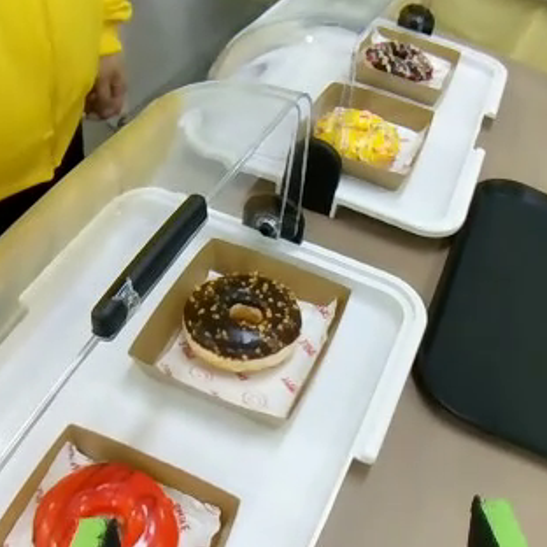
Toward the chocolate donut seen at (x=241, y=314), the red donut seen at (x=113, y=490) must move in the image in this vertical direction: up.
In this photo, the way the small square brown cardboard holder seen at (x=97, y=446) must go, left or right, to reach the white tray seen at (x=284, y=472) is right.
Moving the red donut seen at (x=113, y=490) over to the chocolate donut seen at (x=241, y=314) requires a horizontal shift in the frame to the right.
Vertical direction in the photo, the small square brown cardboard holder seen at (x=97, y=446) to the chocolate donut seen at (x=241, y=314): up.
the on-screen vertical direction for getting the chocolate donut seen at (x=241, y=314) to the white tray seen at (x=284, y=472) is down
